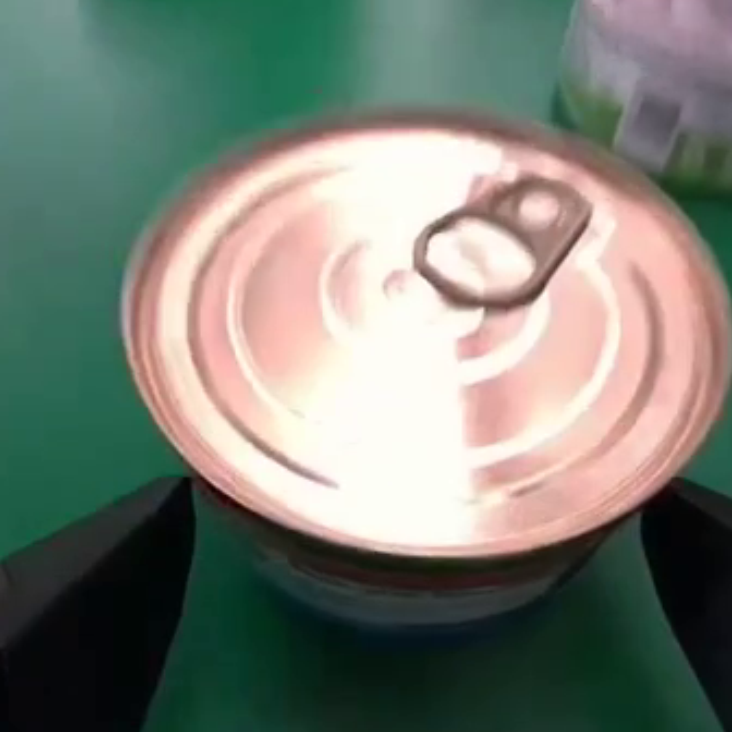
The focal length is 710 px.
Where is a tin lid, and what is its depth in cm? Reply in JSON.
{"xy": [436, 399], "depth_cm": 8.5}
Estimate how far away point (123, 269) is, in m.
0.17
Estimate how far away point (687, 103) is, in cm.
16.4
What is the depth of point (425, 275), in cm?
9.3
